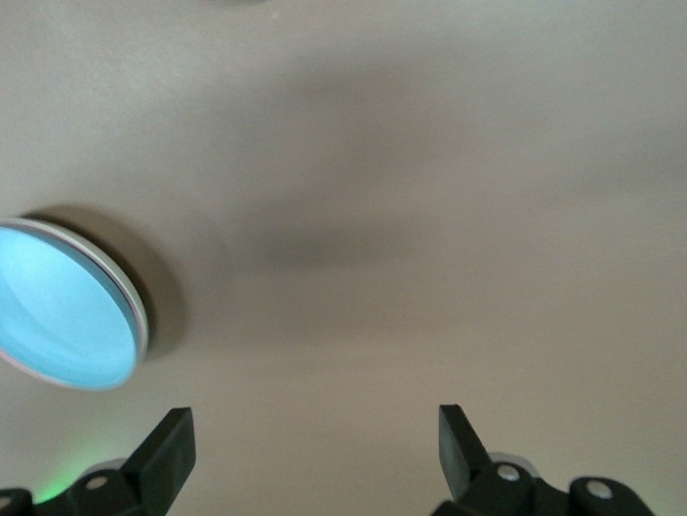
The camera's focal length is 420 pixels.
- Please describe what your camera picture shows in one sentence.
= My two black gripper fingers reach in from the bottom of the view over a plain greyish-beige surface, with a round, pale-rimmed, light-blue object partly cut off at the left edge and soft shadows across the surface.
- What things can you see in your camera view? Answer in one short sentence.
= I can see a round light-blue object with a pale rim, two black gripper fingers and a plain pale surface.
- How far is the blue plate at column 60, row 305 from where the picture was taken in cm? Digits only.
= 38.4
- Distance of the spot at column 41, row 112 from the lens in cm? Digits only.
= 33.6
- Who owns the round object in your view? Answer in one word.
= Unknown
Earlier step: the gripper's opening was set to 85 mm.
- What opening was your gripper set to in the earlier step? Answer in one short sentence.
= My gripper's opening was set to 85 mm.
